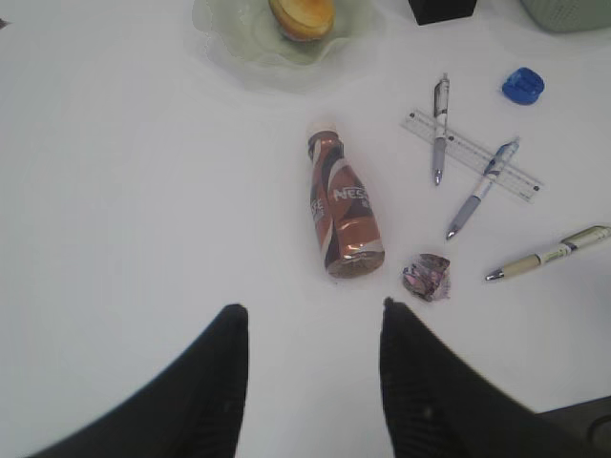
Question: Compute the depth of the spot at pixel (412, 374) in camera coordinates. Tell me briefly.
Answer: Somewhere near 9.0 cm.

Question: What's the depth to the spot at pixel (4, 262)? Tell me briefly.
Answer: Roughly 47.1 cm.

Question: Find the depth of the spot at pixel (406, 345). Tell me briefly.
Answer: About 9.5 cm from the camera.

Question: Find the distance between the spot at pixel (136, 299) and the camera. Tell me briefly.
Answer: 45.3 cm or so.

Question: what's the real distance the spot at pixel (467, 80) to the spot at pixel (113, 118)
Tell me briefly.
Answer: Just about 41.4 cm.

